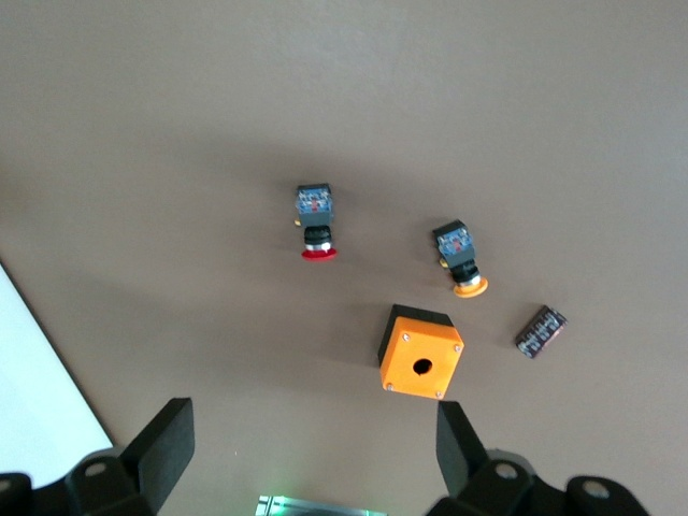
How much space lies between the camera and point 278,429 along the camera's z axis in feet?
1.85

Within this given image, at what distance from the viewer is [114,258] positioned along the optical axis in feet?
1.53

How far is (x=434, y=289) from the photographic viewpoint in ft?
1.62

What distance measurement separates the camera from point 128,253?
1.520 ft

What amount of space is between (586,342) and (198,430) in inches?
20.64

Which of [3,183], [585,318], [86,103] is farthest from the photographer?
[585,318]

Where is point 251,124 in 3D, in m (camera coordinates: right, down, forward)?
(-0.096, -0.136, 0.417)

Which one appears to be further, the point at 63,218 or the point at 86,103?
the point at 63,218

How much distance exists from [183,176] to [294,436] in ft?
1.22

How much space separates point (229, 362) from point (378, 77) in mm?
374

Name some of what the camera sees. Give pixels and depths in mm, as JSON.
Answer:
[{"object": "orange box", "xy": [423, 353], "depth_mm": 453}, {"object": "small dark chip", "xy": [539, 332], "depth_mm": 496}]

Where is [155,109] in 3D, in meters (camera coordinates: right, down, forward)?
(-0.189, -0.149, 0.408)

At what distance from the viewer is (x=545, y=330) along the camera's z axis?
49.3 centimetres

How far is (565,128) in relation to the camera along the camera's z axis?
1.406 ft

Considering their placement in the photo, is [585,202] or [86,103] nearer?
[86,103]

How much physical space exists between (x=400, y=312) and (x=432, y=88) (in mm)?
243

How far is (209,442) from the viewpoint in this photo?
22.45 inches

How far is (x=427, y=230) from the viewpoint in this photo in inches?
18.30
